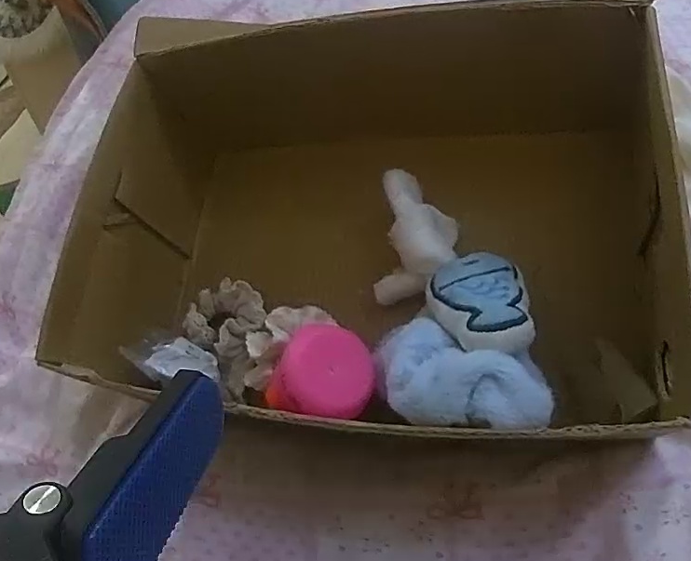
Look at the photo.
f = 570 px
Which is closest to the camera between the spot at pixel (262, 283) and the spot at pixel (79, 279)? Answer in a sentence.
Depth-wise, of the spot at pixel (262, 283) and the spot at pixel (79, 279), the nearer is the spot at pixel (79, 279).

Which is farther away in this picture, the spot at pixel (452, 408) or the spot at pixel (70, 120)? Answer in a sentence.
Out of the spot at pixel (452, 408) and the spot at pixel (70, 120), the one further from the camera is the spot at pixel (70, 120).

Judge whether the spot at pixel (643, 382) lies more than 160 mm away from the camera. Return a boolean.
true

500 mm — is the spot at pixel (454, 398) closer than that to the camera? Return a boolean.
true

